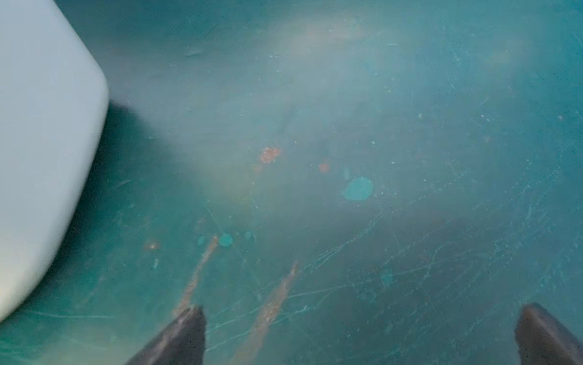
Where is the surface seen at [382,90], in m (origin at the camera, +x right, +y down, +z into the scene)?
(0.071, -0.067, 0.240)

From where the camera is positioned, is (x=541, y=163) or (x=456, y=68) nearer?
(x=541, y=163)

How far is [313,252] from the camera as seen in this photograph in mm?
194

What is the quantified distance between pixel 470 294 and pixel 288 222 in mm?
108

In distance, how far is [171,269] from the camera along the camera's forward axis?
8.23 inches

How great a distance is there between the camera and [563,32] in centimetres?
23.0

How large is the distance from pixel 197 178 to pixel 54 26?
0.12m

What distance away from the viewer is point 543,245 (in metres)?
0.16

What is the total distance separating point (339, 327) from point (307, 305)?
0.02 metres

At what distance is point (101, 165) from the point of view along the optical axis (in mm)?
256

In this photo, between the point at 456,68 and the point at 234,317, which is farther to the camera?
the point at 456,68

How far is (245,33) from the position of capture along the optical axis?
0.30 metres

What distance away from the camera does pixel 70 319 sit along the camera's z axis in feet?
0.69

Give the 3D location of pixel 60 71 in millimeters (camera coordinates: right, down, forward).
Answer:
(-140, -66, 228)

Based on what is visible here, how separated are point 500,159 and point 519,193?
0.080 ft

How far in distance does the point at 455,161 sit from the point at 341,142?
0.08 meters

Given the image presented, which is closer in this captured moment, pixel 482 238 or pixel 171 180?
pixel 482 238

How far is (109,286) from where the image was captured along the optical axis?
214 millimetres

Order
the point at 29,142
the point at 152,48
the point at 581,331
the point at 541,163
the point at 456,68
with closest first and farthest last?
the point at 581,331 < the point at 541,163 < the point at 29,142 < the point at 456,68 < the point at 152,48

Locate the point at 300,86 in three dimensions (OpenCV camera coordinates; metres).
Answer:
(0.009, -0.073, 0.258)

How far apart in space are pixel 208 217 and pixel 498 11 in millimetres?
293

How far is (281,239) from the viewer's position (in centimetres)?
20.2

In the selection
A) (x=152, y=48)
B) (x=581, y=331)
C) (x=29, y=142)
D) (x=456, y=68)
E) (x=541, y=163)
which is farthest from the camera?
(x=152, y=48)
